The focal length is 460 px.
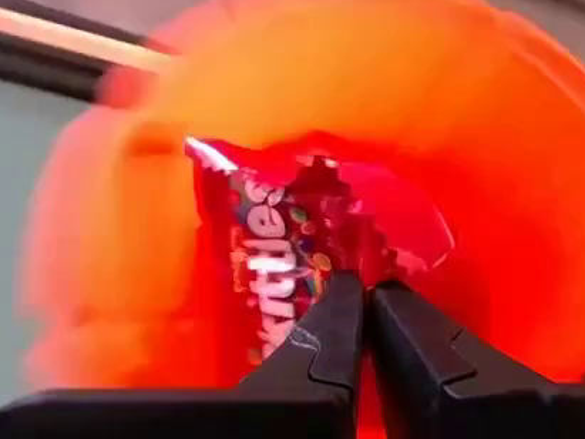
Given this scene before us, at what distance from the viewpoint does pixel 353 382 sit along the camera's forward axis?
6.1cm

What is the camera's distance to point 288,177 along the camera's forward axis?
0.122 m

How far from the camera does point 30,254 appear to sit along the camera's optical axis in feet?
0.819

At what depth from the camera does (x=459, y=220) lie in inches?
6.22

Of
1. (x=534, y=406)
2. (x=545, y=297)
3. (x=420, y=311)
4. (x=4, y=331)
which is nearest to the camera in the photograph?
(x=534, y=406)

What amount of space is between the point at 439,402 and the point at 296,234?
67 mm

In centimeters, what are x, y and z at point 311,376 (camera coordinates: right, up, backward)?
(0.3, -2.1, -6.1)

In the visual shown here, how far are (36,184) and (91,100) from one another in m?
0.057

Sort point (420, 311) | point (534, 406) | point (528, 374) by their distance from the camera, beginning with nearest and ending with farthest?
point (534, 406), point (528, 374), point (420, 311)

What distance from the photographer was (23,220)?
254mm

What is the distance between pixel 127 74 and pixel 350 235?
0.696 ft

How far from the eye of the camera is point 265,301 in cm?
12.4

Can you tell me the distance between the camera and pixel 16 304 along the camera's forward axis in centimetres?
24.2

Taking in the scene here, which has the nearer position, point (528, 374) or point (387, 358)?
point (528, 374)

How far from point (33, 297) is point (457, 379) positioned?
23.9 cm

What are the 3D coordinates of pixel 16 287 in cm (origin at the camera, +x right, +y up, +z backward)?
(-13.8, -3.4, -24.4)

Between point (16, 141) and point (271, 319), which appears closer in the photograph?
point (271, 319)

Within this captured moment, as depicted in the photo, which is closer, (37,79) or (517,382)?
(517,382)

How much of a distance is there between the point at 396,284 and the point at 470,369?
0.119 feet

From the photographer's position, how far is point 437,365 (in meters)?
0.064

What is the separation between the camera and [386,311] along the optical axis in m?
0.084

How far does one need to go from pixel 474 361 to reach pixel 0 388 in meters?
0.242

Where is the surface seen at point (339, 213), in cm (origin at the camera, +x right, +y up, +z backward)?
(1.2, 0.2, -12.0)
